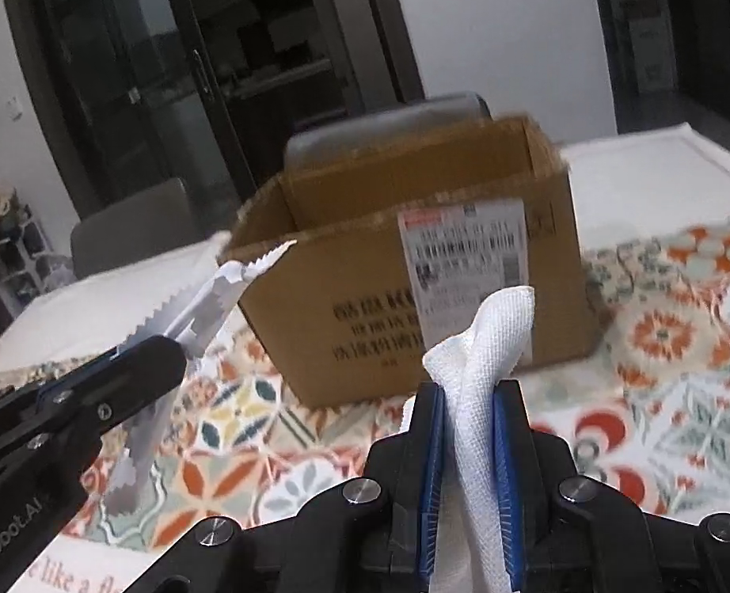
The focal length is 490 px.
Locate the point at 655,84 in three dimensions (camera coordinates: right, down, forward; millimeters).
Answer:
(2004, -1519, 2776)

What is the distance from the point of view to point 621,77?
9.280ft

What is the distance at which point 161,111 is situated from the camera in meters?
1.68

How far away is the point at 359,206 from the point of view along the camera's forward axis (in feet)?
1.41

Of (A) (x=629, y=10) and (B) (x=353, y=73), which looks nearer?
(B) (x=353, y=73)

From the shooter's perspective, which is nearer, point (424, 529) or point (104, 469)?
point (424, 529)

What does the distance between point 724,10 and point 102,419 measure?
3.06 meters

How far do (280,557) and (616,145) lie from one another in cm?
70.6

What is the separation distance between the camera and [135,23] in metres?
1.48

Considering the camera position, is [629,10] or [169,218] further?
[629,10]

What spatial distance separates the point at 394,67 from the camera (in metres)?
1.37

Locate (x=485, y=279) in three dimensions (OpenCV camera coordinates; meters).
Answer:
(0.074, -0.010, 0.293)

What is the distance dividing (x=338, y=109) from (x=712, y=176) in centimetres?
314.7

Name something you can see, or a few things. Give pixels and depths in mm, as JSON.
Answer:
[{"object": "white woven towel", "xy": [485, 355], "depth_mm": 113}, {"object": "box", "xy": [378, 299], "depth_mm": 311}]

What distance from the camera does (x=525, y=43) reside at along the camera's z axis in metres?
1.25

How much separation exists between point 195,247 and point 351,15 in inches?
41.69

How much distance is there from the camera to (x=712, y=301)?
0.32m

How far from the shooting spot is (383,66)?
1461mm
